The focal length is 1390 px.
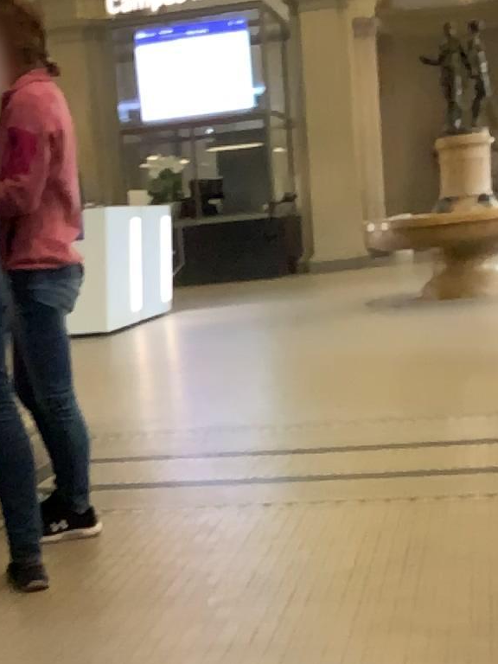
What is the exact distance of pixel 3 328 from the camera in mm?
3864

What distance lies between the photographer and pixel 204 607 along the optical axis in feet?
11.2

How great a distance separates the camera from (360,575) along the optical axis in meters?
3.60

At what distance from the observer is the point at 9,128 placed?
4091mm

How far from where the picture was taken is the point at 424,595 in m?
3.39

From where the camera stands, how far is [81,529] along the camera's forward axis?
14.4 feet
